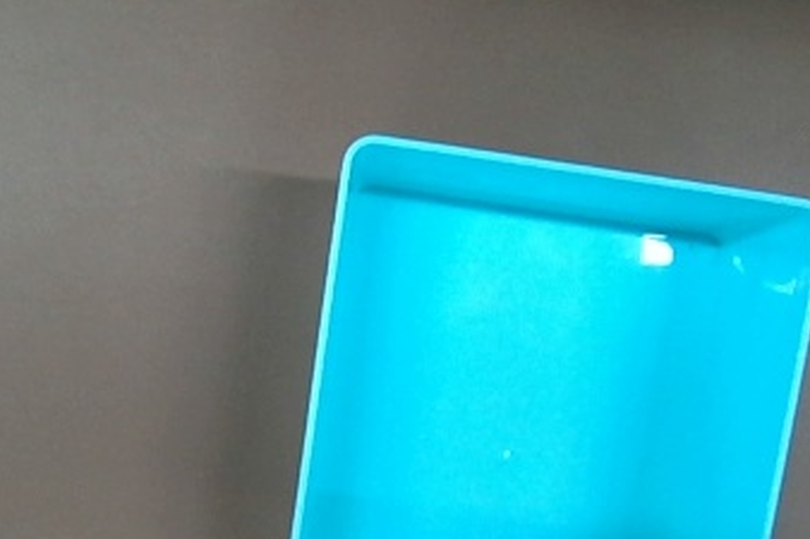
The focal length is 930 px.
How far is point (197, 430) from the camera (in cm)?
56.2
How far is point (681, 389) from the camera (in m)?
0.56
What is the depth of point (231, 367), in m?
0.56
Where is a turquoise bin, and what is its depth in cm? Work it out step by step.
Location: (566, 348)
Edge pixels: (306, 444), (773, 514)
Span in the image = sqrt((773 - 306)**2 + (514 - 444)**2) = 472 px
True span ~ 25.8 cm
Depth = focal length * true span / span in the image = 930 * 25.8 / 472 = 50.8 cm
